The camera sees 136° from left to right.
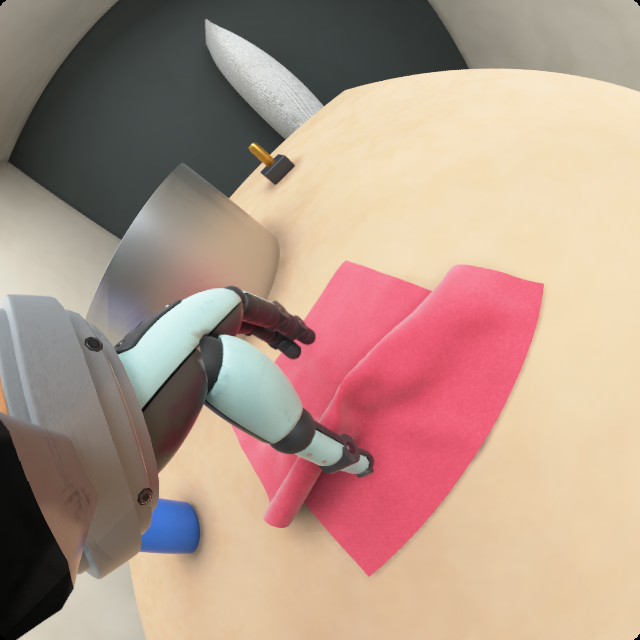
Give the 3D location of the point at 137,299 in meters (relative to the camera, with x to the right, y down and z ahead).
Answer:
(-0.176, -0.020, 0.219)

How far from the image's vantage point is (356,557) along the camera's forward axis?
4.57 inches

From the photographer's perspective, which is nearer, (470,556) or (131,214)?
(470,556)

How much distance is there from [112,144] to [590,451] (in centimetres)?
210.2

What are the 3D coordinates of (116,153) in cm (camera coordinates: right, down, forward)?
(-128.4, -105.0, 113.1)

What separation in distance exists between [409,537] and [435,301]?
13.5 cm

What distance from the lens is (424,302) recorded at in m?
0.152

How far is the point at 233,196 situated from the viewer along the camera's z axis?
741 mm

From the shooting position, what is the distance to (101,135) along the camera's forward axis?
3.306ft

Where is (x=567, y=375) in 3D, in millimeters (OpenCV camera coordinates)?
(126, 28, 95)

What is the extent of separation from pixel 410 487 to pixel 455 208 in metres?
0.204

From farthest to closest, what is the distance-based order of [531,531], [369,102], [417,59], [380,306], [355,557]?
[417,59] → [369,102] → [380,306] → [355,557] → [531,531]

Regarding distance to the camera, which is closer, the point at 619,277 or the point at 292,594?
the point at 619,277

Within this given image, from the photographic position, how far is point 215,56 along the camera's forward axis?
2.919 ft

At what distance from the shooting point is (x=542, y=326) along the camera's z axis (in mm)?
114

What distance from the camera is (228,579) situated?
15.5 centimetres

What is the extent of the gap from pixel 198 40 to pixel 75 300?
164.8 cm

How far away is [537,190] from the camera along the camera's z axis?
14.2 centimetres

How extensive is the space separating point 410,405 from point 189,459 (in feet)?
0.899

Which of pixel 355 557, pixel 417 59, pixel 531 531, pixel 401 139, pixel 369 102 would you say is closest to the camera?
pixel 531 531

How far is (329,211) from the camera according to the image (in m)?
0.311

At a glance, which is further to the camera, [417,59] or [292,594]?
[417,59]

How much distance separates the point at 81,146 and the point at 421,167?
201.7 centimetres
